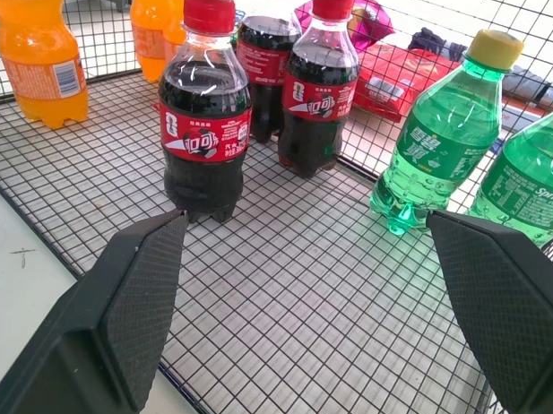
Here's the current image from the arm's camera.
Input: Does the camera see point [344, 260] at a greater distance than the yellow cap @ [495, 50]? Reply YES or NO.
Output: YES
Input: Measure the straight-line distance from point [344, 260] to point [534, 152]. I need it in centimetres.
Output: Roughly 14.7 centimetres in a straight line.
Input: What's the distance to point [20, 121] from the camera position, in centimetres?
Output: Point [20, 121] sits about 34.8 centimetres away.
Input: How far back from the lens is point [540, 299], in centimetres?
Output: Point [540, 299] sits about 6.2 centimetres away.
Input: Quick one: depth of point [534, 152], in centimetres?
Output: It's roughly 22.4 centimetres from the lens.
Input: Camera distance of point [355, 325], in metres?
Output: Somewhere near 0.241 metres.
